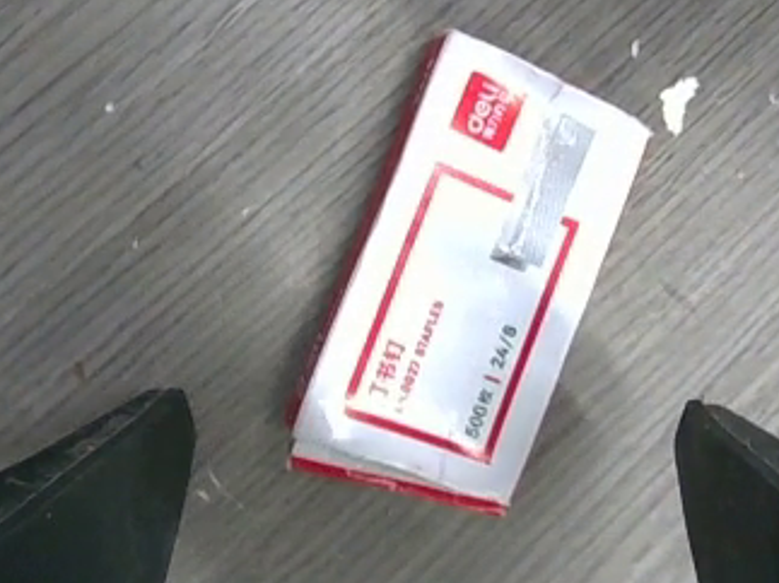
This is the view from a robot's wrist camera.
What width must the gripper clear to close on the box? A rough figure will do.
Answer:
~4 cm
What's your best estimate of how long the box is? A rough figure will do.
Answer:
~7 cm
